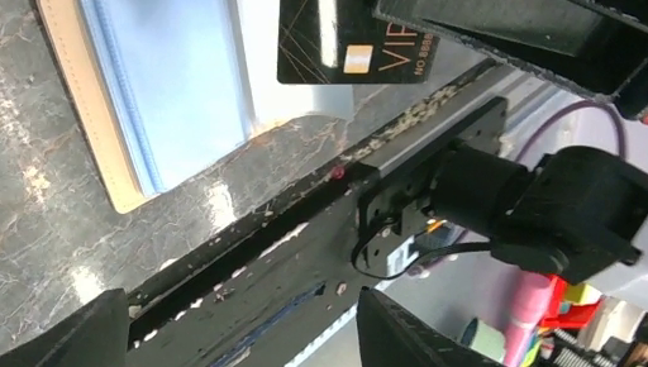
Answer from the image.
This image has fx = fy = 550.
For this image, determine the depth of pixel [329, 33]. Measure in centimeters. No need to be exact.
19 centimeters

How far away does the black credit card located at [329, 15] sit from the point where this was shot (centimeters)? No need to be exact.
18 centimeters

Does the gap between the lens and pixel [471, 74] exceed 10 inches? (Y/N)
Y

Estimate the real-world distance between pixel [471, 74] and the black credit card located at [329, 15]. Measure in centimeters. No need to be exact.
32 centimeters

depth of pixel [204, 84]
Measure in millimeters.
252 millimeters

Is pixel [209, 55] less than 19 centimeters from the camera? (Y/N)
N

